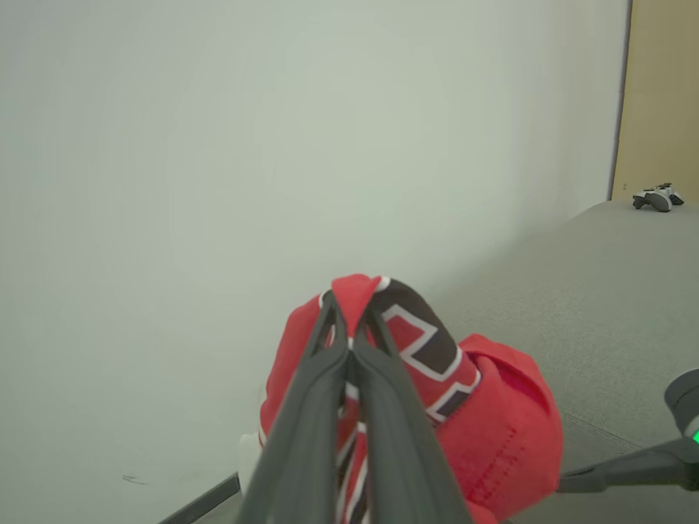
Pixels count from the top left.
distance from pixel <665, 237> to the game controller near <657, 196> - 26.3 cm
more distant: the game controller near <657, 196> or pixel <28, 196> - the game controller near <657, 196>
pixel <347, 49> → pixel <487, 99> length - 48.1 cm
